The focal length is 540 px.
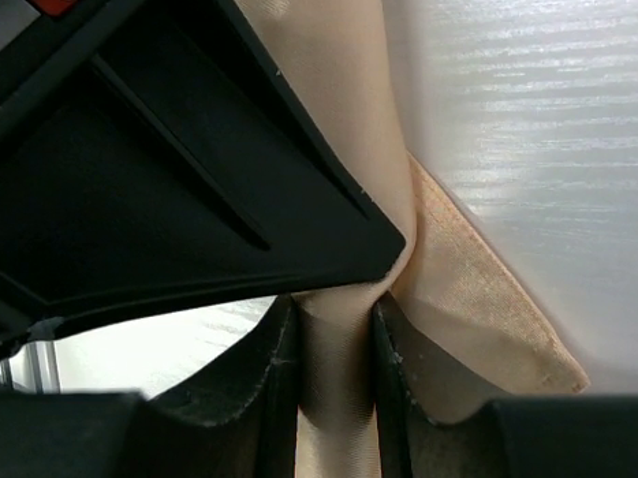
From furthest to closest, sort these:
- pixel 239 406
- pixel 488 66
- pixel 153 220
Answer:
1. pixel 488 66
2. pixel 153 220
3. pixel 239 406

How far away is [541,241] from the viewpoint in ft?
0.406

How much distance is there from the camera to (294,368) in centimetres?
12.9

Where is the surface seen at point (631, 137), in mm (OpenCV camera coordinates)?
(66, -21, 109)

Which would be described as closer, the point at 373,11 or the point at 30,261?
the point at 30,261

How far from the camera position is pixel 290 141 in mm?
109

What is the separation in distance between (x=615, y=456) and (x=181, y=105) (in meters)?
0.087

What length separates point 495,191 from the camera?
12.8 cm

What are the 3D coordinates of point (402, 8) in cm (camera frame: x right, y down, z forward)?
(2.1, -5.7, 13.1)

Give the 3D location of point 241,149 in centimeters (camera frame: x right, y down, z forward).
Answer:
(-1.5, -1.7, 10.4)

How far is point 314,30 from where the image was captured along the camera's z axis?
126mm

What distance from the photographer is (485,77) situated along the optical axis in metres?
0.123

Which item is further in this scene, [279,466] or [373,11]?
[373,11]

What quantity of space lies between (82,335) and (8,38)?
0.631 feet

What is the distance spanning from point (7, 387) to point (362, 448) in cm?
23.6

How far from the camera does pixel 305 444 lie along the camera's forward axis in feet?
0.474

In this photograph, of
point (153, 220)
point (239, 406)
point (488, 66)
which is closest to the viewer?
point (239, 406)

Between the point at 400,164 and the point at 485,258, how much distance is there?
0.103 feet

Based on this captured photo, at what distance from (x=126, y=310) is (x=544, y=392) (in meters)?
0.098

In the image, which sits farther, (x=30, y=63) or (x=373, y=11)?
(x=373, y=11)

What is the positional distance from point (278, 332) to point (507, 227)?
60 millimetres

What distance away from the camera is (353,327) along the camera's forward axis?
0.431 ft

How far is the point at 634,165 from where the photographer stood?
109 millimetres
